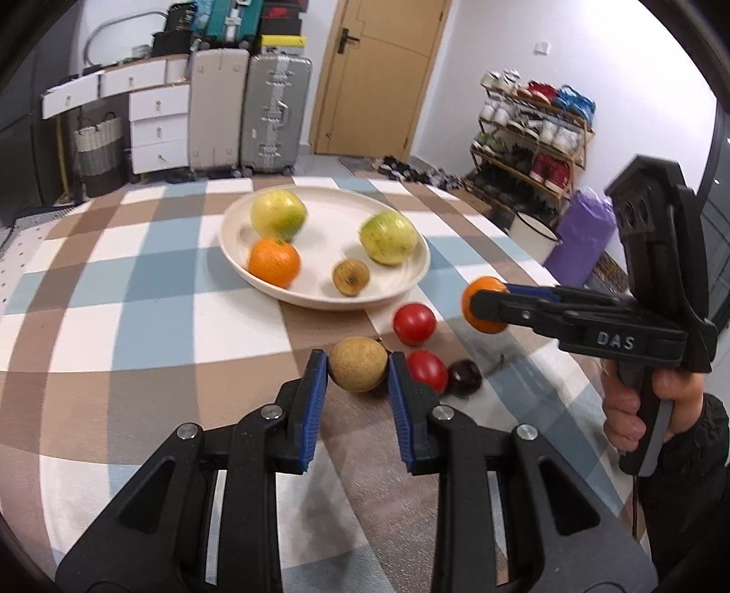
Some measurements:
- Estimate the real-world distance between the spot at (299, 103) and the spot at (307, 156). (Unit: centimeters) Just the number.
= 66.4
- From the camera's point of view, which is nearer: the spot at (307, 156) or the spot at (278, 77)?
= spot at (278, 77)
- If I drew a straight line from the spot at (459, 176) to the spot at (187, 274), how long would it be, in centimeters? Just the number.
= 212.3
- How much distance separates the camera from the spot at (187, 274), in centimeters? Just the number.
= 20.8
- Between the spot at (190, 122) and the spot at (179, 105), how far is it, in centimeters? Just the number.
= 12.1
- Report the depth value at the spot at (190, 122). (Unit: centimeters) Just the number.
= 109.3
